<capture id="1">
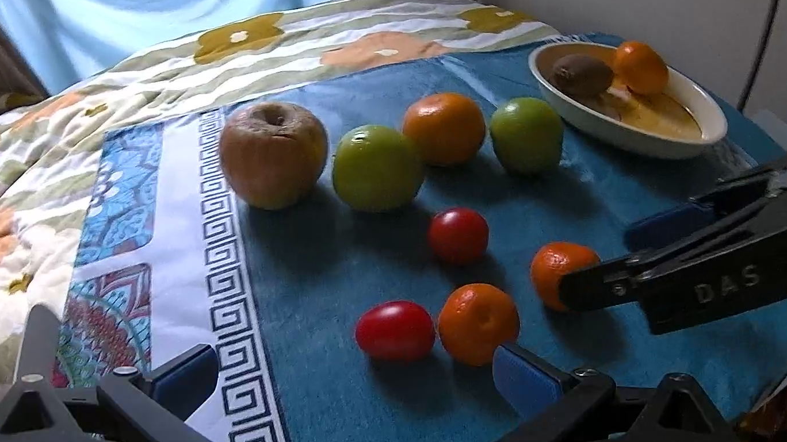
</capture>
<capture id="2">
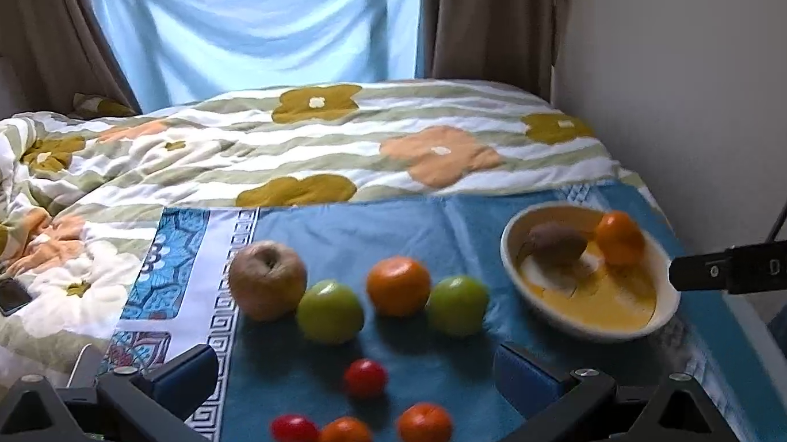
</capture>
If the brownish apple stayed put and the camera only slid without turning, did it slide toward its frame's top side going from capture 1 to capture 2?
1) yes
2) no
1
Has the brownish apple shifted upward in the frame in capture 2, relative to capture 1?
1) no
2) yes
1
